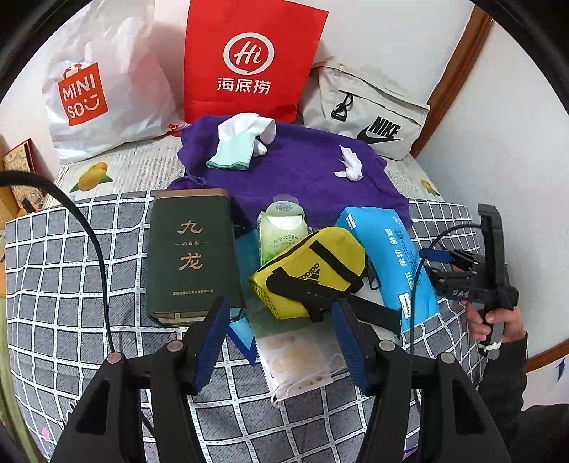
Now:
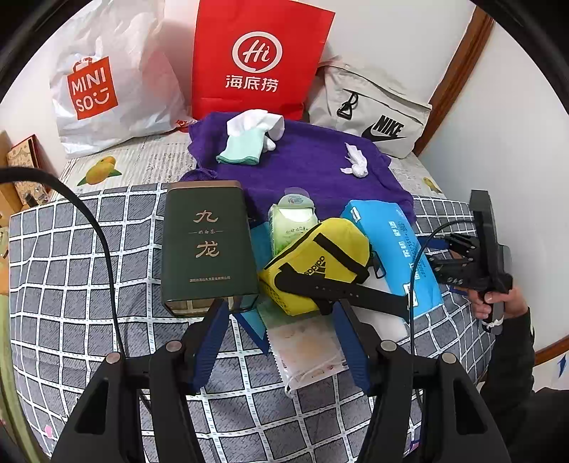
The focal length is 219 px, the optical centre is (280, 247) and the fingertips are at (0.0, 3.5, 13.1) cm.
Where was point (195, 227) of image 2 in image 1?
[179, 239]
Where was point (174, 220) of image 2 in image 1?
[159, 231]
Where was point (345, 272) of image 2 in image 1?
[339, 280]
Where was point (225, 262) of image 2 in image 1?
[208, 275]
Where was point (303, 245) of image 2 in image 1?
[298, 251]
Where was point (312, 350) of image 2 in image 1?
[301, 361]
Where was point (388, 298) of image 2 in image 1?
[382, 310]
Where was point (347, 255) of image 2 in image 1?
[342, 263]
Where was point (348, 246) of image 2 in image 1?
[343, 255]
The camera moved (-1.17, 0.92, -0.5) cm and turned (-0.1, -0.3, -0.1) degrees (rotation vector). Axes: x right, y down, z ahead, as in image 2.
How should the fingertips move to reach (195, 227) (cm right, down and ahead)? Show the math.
Same point in image 1: (179, 239)
Lens distortion: too large to triangulate
Depth ≈ 17.4 cm
Right of the camera ≈ -7.2 cm
Down from the camera ≈ -1.7 cm
Offset = (right, down, depth) - fingertips = (-7.2, -1.7, 17.4) - (0.0, 3.5, 13.1) = (-7.2, -5.2, 4.3) cm
Between the fingers? no
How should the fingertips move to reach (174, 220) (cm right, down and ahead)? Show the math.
Same point in image 1: (159, 231)
Lens distortion: too large to triangulate
Depth ≈ 17.3 cm
Right of the camera ≈ -9.2 cm
Down from the camera ≈ -2.4 cm
Offset = (right, down, depth) - fingertips = (-9.2, -2.4, 17.3) - (0.0, 3.5, 13.1) = (-9.2, -5.9, 4.2) cm
Between the fingers? no
